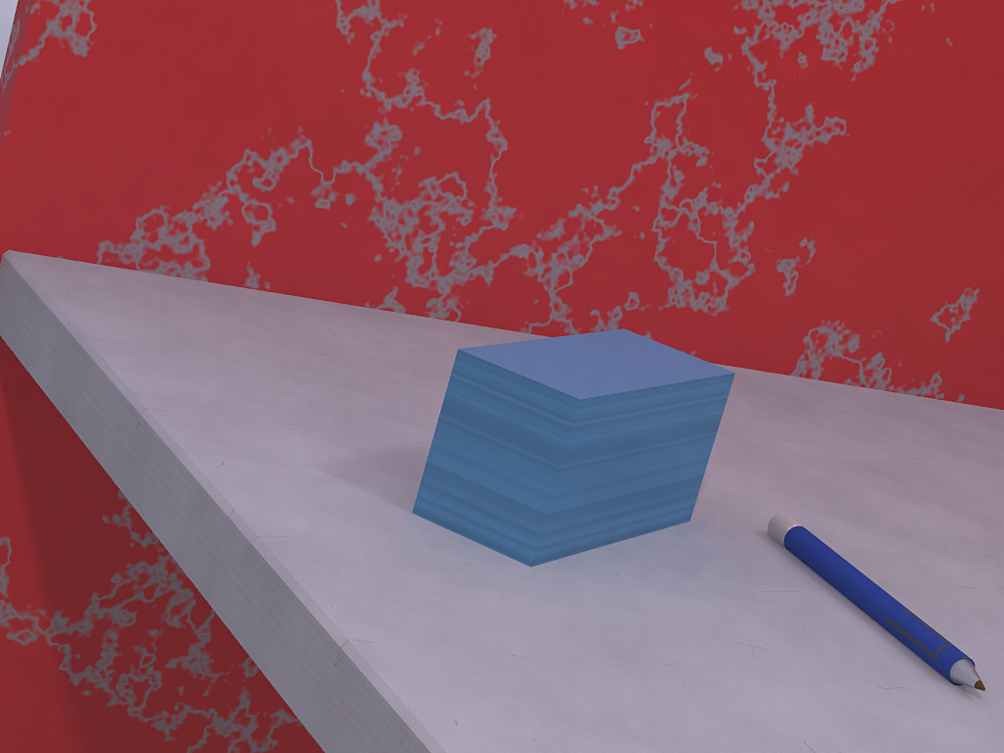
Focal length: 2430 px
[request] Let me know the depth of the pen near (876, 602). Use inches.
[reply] 29.9 inches
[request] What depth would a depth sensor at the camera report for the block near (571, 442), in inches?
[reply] 28.1 inches
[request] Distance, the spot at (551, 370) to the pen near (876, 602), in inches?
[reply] 5.0 inches
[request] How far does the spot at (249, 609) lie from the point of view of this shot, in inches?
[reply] 26.5 inches
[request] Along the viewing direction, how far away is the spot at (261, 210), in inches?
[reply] 37.8 inches
